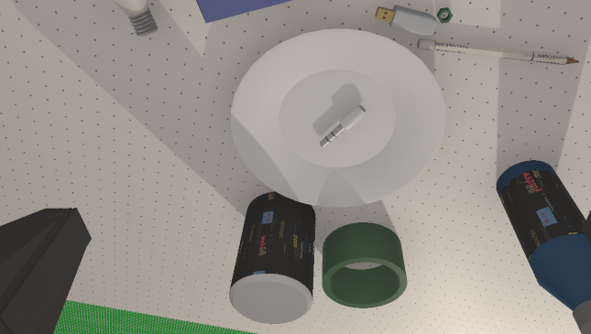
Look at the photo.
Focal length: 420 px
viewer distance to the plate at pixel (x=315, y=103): 0.36 m.
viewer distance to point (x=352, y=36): 0.31 m.
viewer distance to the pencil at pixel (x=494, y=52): 0.32 m.
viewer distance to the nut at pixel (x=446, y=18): 0.31 m.
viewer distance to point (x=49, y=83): 0.37 m.
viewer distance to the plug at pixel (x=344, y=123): 0.36 m.
